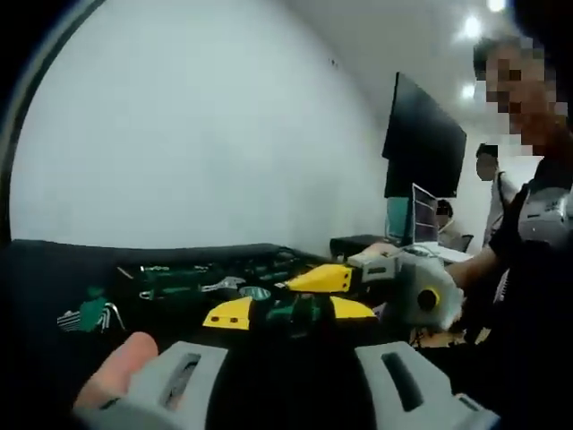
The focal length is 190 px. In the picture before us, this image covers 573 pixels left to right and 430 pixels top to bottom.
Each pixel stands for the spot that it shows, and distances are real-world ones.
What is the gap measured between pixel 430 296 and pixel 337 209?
126.8 cm

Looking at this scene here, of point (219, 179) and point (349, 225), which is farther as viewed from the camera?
point (349, 225)

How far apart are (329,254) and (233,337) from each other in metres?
1.41

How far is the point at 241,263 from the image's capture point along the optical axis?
0.45m

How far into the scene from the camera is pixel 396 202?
1.07 m

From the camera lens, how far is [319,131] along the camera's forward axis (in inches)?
43.53

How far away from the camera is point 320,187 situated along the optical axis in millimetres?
1184

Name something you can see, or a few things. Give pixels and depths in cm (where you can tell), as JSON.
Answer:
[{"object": "dark monitor", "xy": [420, 134], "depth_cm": 56.7}, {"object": "open black toolbox", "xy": [54, 269]}, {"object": "white wall", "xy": [197, 134], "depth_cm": 57.4}, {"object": "laptop", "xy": [420, 220], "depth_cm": 61.2}, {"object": "person", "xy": [538, 223]}]

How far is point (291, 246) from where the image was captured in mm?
1049

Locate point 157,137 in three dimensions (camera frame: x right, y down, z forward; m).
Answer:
(-0.428, -0.248, 0.460)

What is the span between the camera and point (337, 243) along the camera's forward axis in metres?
1.44

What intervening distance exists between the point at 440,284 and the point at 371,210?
1.93 metres

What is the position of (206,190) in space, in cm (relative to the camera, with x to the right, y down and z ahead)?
(-30.7, -9.0, 64.1)

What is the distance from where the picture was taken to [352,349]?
0.06 meters

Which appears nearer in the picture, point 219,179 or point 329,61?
point 219,179

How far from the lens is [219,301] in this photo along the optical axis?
24.4 centimetres

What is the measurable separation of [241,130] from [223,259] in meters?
0.53
